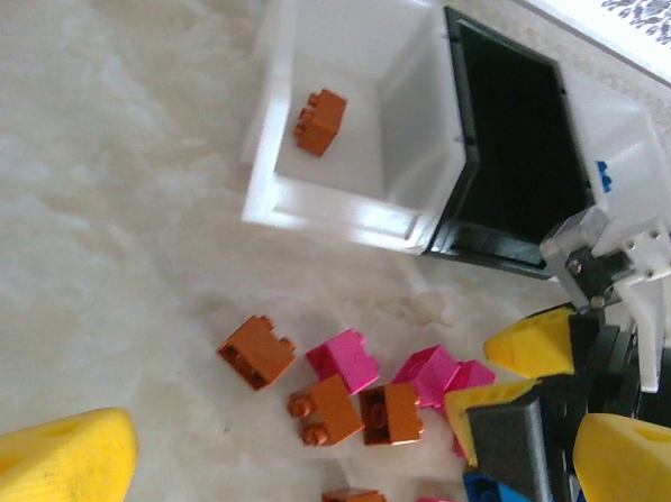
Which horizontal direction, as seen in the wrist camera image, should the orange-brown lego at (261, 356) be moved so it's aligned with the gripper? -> right
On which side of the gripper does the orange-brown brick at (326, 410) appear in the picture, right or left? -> left
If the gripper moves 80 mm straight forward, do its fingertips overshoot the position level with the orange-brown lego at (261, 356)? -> Nope
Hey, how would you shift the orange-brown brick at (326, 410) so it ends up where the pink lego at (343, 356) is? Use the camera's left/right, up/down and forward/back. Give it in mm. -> 8 right, 24 up and 16 forward
